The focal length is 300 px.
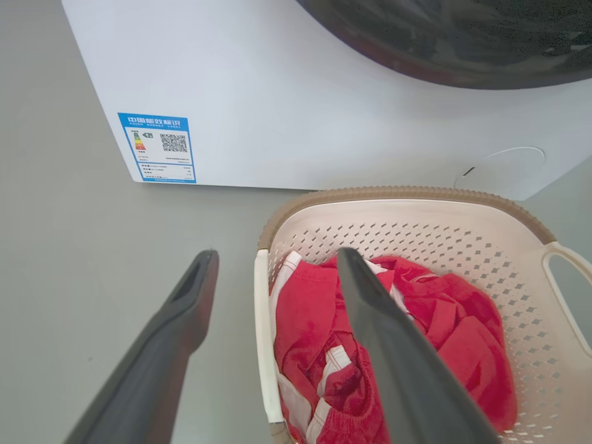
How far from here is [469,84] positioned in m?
0.237

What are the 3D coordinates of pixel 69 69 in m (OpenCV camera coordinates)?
(-0.374, -0.253, 0.486)

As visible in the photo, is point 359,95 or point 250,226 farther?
point 250,226

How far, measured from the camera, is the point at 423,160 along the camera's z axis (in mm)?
354

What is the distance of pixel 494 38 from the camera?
0.210 m

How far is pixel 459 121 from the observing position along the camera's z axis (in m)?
0.306

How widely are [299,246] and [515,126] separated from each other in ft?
0.827

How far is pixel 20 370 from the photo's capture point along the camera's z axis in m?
0.263

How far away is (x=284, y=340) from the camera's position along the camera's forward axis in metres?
0.287

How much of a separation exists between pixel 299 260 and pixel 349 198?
83mm

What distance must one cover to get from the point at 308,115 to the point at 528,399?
1.102 feet

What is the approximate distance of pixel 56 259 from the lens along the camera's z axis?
322 millimetres

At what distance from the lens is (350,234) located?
0.317 meters

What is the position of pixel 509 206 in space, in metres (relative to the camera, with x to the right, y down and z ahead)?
(0.209, -0.015, 0.302)

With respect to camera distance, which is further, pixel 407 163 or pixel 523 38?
pixel 407 163

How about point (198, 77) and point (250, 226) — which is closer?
point (198, 77)

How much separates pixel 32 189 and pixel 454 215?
0.495m

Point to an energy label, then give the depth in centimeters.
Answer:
(158, 148), 32.2 centimeters
